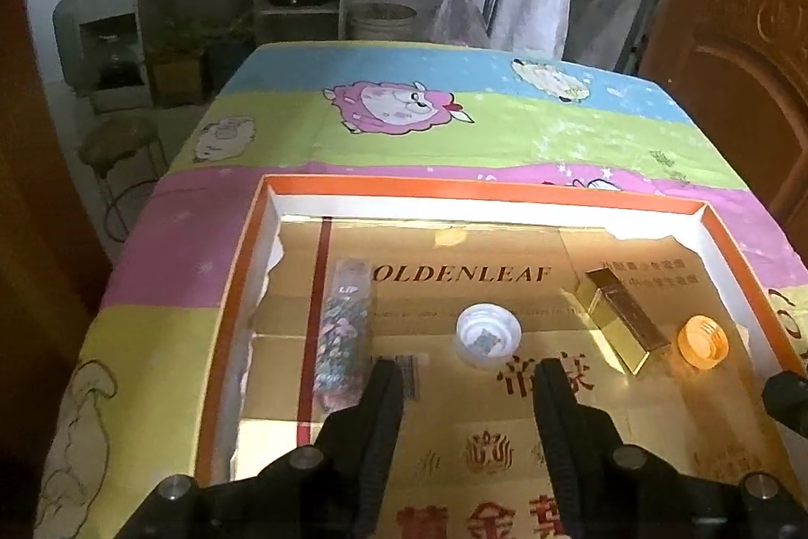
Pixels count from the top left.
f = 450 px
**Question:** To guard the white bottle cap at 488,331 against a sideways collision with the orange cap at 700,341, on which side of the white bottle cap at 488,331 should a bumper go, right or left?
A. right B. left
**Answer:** A. right

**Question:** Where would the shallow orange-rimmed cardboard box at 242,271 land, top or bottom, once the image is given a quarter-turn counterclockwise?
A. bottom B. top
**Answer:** A. bottom

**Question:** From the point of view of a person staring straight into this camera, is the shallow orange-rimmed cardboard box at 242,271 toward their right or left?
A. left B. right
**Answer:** B. right

